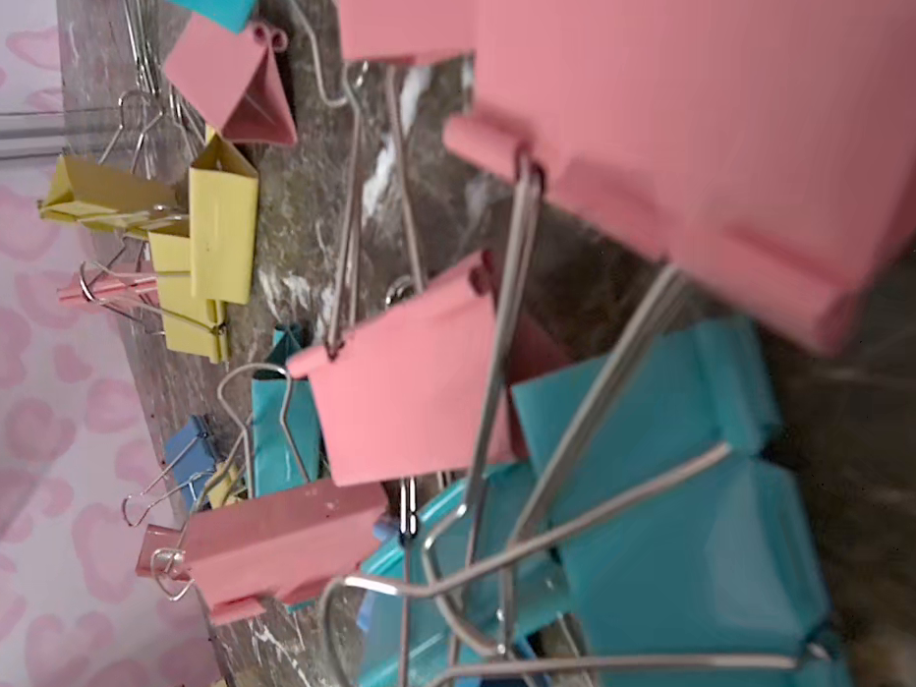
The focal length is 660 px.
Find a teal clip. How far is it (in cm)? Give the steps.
Position in the image: (699, 574)
Opposite edges: (577, 613), (812, 548)
Span in pixels = sqrt((812 - 577)**2 + (613 - 548)**2) = 244 px
True span ~ 2.7 cm
Distance from the camera = focal length * true span / span in pixels = 660 * 2.7 / 244 = 7.3 cm
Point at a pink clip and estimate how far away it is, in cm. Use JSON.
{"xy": [758, 107], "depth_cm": 5.2}
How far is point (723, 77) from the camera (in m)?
0.05
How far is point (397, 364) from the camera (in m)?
0.11
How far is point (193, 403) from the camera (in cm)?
38.8
